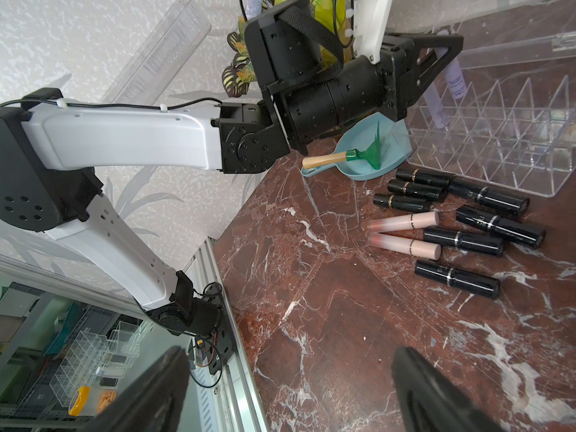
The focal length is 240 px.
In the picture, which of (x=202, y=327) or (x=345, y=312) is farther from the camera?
(x=202, y=327)

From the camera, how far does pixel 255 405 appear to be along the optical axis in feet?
1.211

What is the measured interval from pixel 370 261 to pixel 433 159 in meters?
0.171

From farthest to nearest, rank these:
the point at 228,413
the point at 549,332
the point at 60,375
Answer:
1. the point at 60,375
2. the point at 228,413
3. the point at 549,332

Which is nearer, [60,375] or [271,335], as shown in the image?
[271,335]

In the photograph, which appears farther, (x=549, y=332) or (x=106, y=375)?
(x=106, y=375)

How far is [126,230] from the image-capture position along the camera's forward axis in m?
0.368

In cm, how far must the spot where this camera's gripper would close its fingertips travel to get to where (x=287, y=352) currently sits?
31.8

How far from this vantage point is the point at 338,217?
44.0cm

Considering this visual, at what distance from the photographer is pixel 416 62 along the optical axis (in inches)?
9.86

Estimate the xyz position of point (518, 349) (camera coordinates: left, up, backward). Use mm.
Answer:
(-204, -110, -213)

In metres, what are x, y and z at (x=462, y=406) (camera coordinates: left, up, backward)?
(-0.046, -0.047, -0.064)

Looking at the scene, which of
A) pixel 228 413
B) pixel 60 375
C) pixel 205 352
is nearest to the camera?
pixel 228 413

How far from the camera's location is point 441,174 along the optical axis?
1.067 feet

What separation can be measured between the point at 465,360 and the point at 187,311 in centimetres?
42.4

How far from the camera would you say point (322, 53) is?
0.259m

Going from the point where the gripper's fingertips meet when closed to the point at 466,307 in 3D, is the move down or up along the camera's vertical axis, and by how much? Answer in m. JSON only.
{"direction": "down", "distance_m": 0.038}

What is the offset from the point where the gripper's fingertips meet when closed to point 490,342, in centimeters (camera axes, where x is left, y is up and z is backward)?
(-19.0, -6.0, -13.2)

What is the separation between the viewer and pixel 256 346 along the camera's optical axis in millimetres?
425

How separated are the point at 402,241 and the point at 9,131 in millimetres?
421

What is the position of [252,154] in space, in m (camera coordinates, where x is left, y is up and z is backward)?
(0.041, 0.065, -0.275)

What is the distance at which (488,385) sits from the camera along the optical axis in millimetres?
214

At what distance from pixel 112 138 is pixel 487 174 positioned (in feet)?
1.421

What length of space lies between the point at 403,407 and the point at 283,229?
44.8 centimetres

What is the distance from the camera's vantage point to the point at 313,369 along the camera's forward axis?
1.095 ft

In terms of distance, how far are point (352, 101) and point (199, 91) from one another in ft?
1.720

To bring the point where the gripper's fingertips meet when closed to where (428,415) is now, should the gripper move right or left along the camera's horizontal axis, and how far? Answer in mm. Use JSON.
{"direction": "right", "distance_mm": 43}
